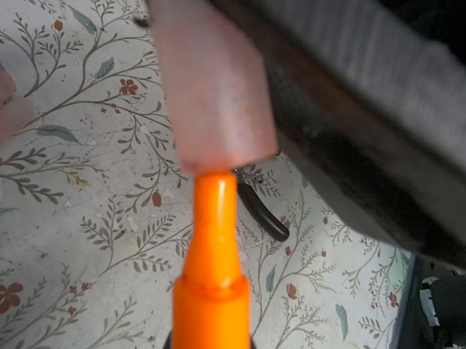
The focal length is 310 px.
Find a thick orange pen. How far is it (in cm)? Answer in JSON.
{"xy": [211, 290], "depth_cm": 5.7}
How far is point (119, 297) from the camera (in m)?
0.181
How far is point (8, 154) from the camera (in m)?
0.182
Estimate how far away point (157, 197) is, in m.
0.224
